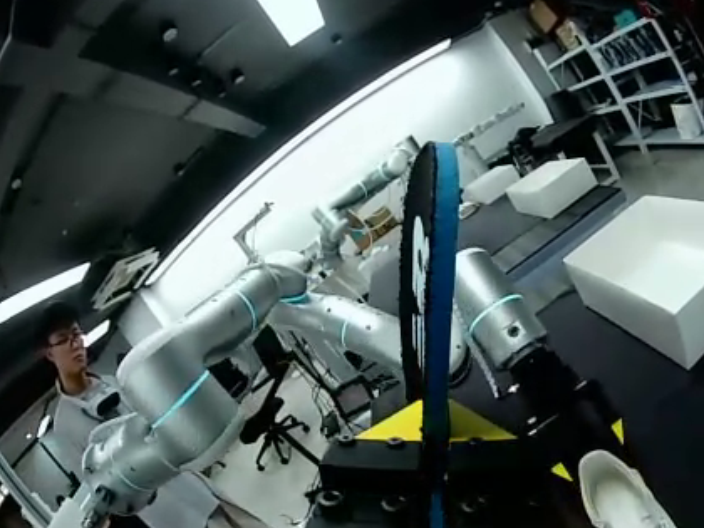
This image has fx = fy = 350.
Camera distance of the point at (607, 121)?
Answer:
It's roughly 371.2 centimetres from the lens.
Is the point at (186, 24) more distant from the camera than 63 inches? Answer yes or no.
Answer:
yes
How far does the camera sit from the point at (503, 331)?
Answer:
About 44.9 centimetres from the camera.
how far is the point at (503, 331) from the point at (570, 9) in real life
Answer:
Around 401.1 centimetres.
